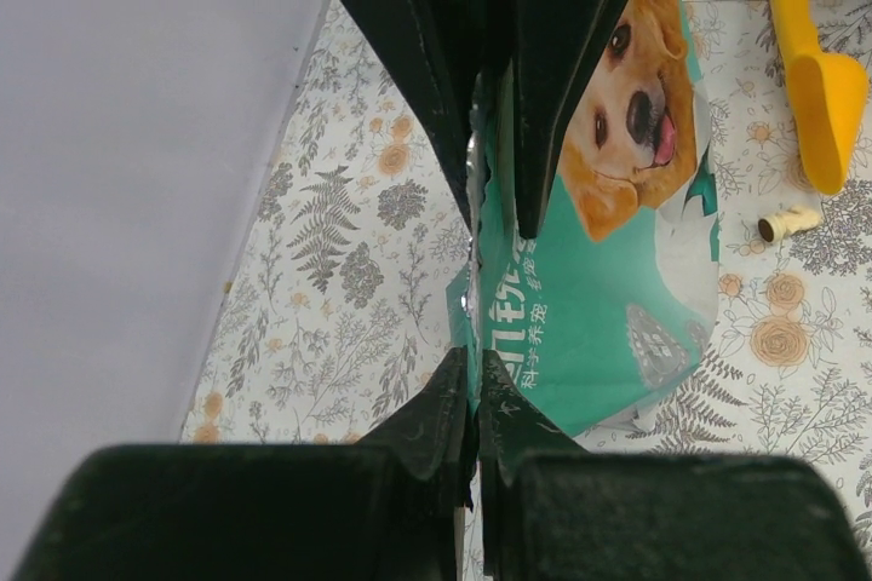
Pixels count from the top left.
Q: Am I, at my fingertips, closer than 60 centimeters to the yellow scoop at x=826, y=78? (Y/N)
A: Y.
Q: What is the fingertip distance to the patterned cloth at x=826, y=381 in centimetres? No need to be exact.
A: Distance is 35 centimeters.
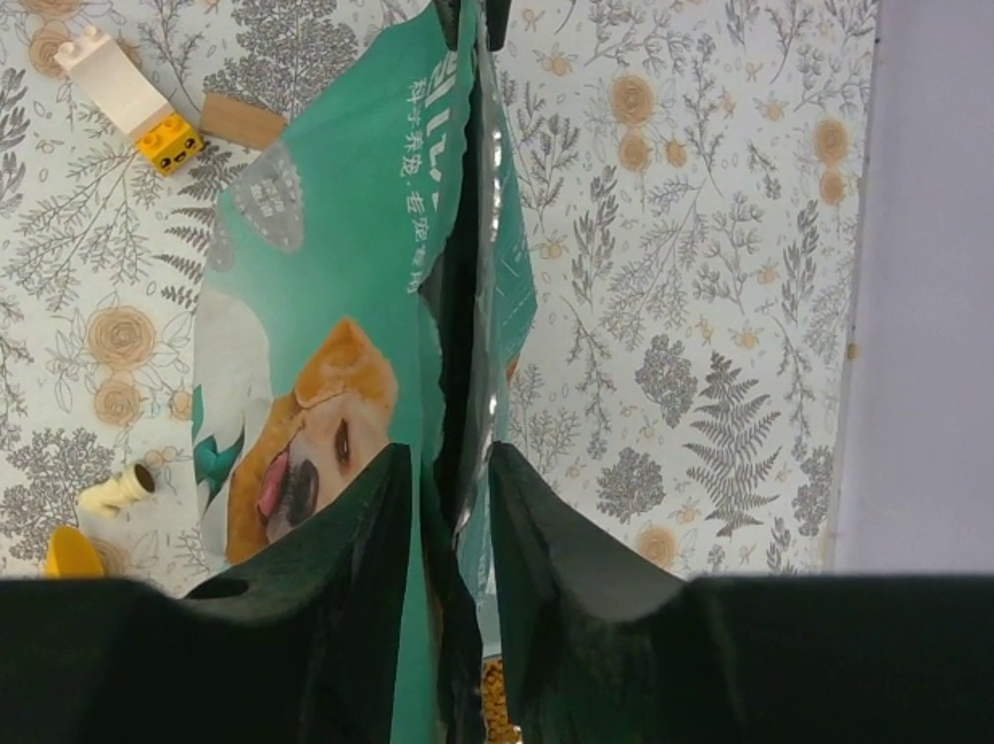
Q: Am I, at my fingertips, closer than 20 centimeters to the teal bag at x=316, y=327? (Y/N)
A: Y.
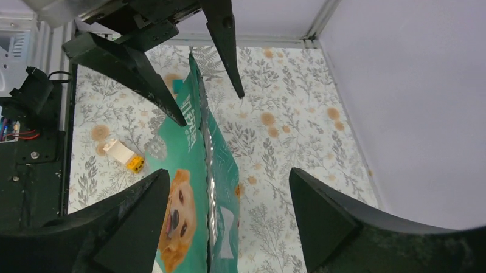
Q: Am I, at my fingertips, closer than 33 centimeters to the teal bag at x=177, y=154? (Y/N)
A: Y.
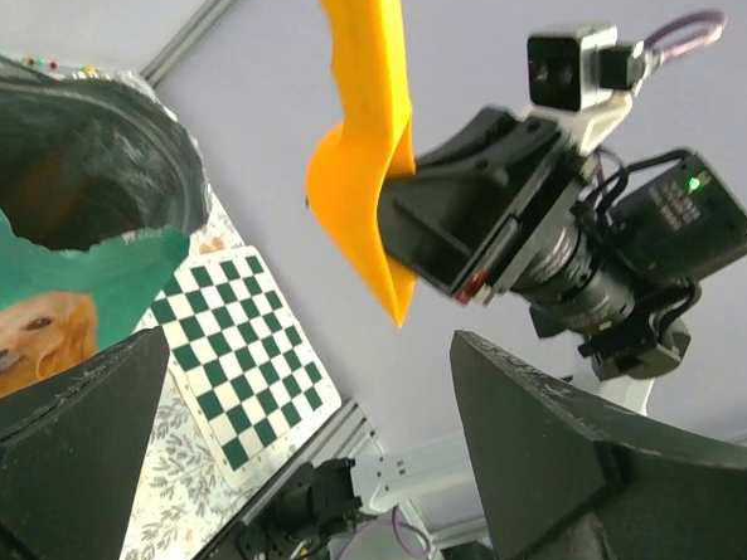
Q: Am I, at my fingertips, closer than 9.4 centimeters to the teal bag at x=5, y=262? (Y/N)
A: N.
